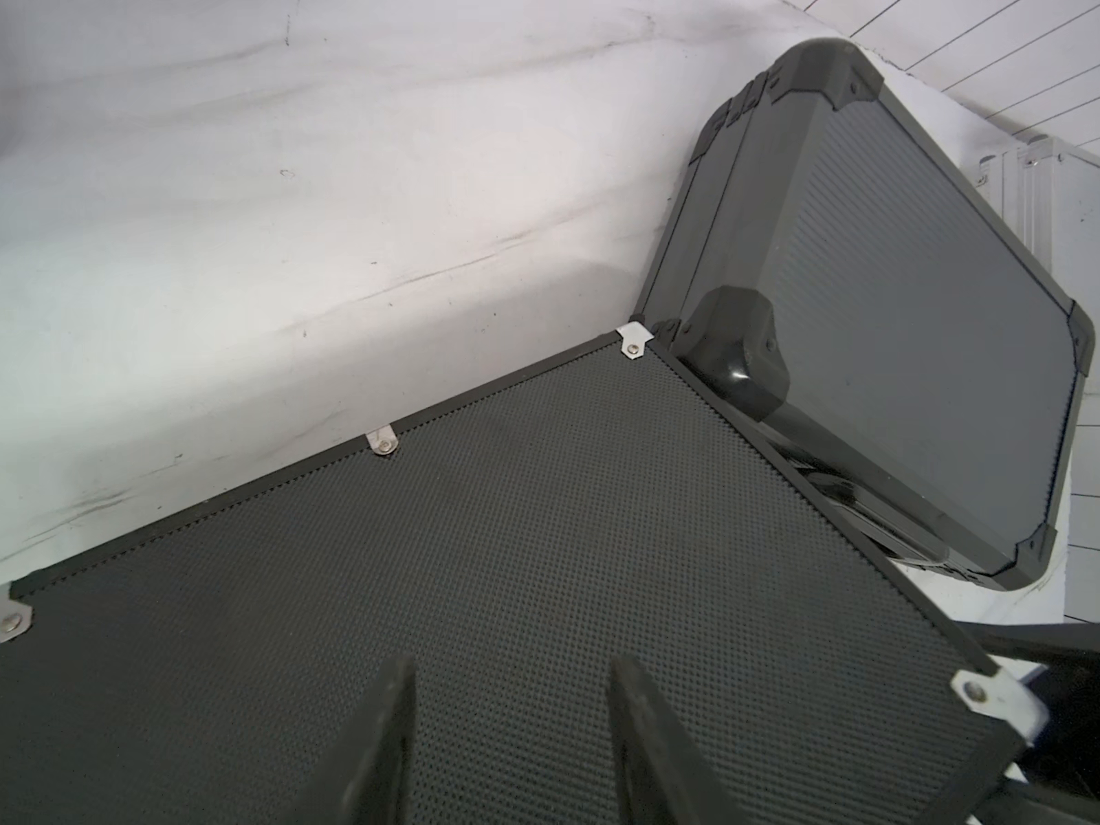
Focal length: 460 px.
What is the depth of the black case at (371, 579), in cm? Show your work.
Actual size: about 31.1 cm
Endpoints: (22, 579), (905, 579)
Size in pixels = 905 - 22 = 883 px
Distance from the camera = focal length * actual size / size in pixels = 460 * 31.1 / 883 = 16.2 cm
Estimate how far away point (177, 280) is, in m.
0.22
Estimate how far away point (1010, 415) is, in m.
0.31
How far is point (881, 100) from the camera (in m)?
0.26
